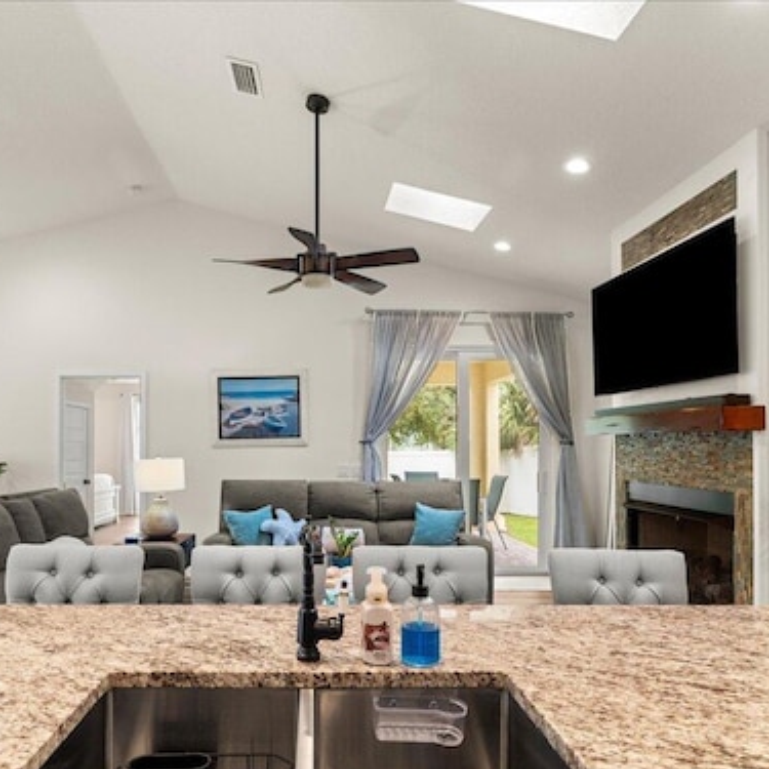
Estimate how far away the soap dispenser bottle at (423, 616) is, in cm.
130.5
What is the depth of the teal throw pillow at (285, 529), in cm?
519.1
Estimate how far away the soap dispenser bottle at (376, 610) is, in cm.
130.8
